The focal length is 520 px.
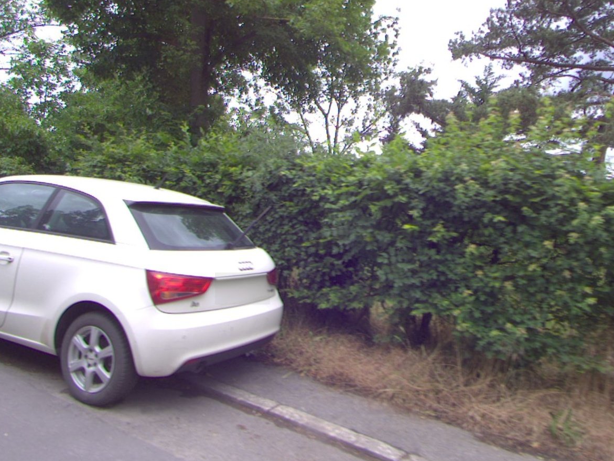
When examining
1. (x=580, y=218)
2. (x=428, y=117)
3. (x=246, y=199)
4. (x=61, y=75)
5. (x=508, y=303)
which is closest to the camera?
(x=580, y=218)

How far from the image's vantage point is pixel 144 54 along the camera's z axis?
9663 mm

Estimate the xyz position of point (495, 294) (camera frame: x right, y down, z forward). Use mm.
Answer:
(1461, 478, 3892)

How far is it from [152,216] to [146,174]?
107 inches

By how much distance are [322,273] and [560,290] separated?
218 centimetres

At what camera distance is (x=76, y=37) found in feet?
29.6

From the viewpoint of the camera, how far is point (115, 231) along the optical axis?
3700 mm

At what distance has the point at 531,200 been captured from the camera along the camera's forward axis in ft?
12.3

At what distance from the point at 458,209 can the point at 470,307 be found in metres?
0.74

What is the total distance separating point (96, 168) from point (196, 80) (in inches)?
150

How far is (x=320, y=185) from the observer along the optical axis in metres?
4.89

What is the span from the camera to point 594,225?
3309 mm

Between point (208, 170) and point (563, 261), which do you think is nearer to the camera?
point (563, 261)

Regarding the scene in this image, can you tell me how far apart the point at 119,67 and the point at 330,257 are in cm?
821

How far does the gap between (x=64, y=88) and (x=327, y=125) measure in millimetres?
8821

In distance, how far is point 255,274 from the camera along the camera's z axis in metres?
4.10

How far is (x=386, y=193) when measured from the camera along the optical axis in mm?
4384

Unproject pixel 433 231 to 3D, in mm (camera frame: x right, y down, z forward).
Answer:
(1033, 7, 4133)

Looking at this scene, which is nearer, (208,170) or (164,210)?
(164,210)

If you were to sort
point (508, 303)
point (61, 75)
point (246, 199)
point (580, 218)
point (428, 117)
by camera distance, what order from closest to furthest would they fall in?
point (580, 218) < point (508, 303) < point (246, 199) < point (428, 117) < point (61, 75)

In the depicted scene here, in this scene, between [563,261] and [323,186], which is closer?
[563,261]

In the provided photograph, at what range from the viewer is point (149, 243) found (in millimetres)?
3626

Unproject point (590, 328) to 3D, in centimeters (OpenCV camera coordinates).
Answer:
(207, 69, 361)
